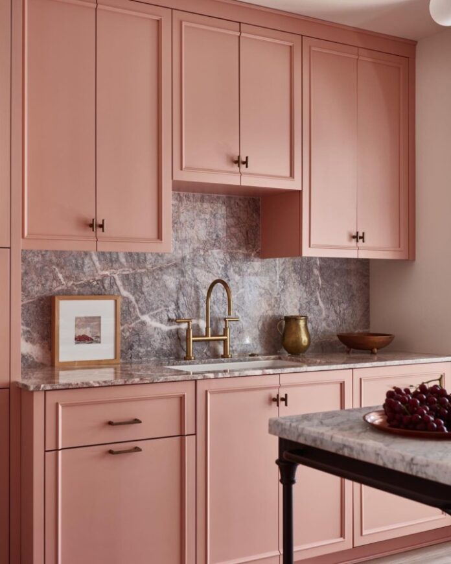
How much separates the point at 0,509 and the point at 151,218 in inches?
51.8

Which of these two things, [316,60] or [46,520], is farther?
[316,60]

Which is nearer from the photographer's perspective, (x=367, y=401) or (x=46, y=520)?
(x=46, y=520)

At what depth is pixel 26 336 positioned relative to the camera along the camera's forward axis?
124 inches

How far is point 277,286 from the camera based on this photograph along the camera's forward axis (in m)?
3.85

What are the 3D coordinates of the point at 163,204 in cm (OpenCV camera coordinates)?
(-27, -34, 314)

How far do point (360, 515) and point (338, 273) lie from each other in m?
1.35

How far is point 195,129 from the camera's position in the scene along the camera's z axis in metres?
3.22

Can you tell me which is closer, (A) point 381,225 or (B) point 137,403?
(B) point 137,403

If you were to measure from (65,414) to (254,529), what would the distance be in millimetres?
998

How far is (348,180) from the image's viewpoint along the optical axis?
3658 millimetres

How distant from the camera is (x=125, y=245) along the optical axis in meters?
3.07

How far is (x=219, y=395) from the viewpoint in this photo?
2.95 metres

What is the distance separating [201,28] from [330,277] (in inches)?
60.8

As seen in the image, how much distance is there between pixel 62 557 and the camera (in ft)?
8.54

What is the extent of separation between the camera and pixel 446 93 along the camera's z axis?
3684 millimetres

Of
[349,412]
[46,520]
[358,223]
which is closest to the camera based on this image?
[349,412]

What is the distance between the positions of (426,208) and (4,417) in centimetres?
238

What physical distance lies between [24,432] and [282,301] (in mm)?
1642

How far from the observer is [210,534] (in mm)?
2914

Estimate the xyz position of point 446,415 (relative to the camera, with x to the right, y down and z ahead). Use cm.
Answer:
(55, 33, 178)

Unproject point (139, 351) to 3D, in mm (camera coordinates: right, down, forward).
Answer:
(-410, 330, 3430)

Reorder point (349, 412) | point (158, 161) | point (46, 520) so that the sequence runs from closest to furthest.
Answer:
1. point (349, 412)
2. point (46, 520)
3. point (158, 161)
